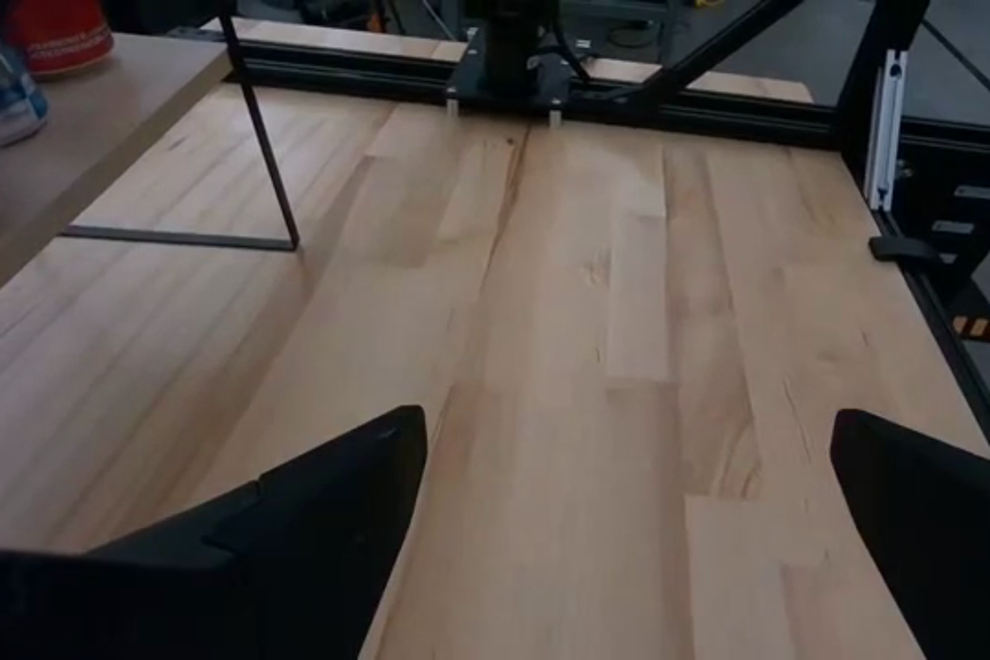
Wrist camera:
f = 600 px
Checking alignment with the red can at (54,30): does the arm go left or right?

left

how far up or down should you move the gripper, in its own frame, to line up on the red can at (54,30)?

9.5 centimeters up

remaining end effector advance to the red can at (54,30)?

20.7 centimeters

